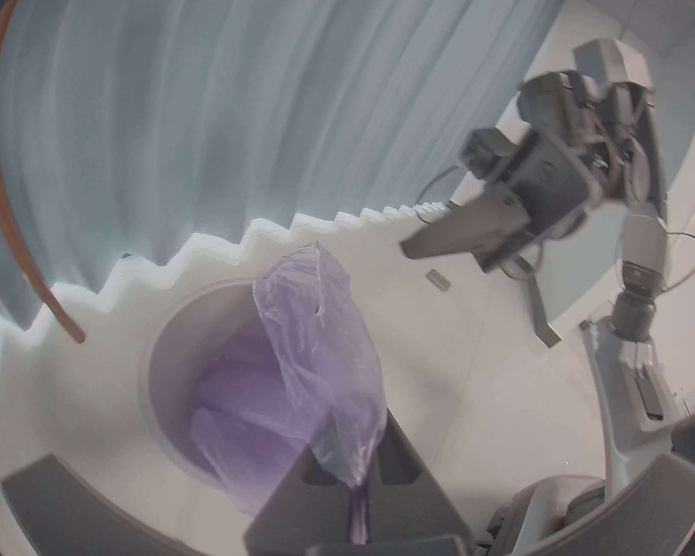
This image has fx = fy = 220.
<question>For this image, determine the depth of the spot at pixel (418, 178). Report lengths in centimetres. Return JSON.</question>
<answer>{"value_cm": 125.2}</answer>
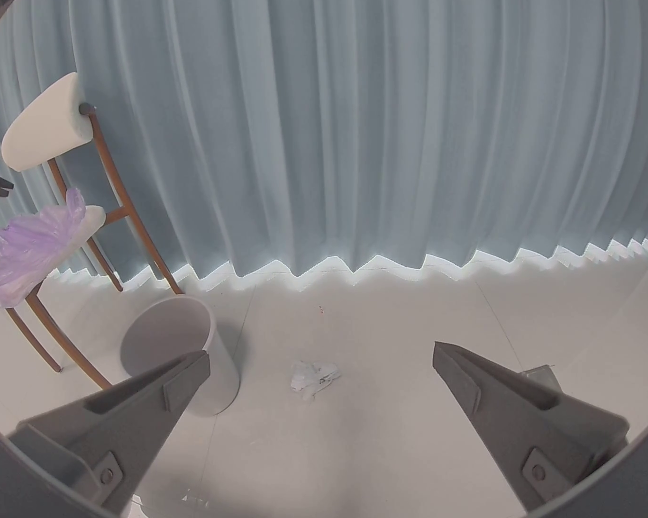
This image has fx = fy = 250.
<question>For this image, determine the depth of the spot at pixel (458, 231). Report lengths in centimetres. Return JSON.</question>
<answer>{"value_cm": 78.7}</answer>
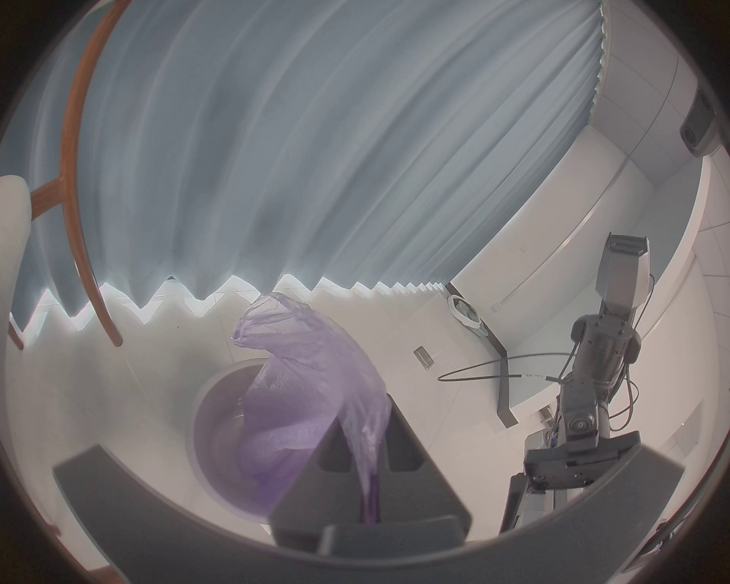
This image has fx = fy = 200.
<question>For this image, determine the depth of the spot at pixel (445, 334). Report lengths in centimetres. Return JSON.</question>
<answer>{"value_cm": 137.3}</answer>
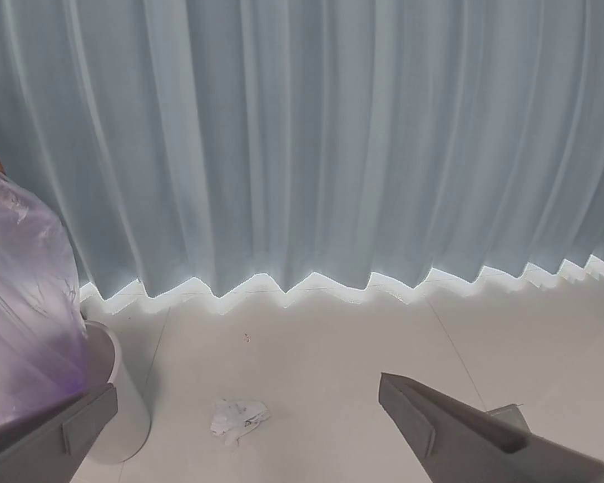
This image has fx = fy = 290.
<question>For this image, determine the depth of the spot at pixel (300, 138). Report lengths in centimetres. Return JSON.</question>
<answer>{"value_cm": 61.6}</answer>
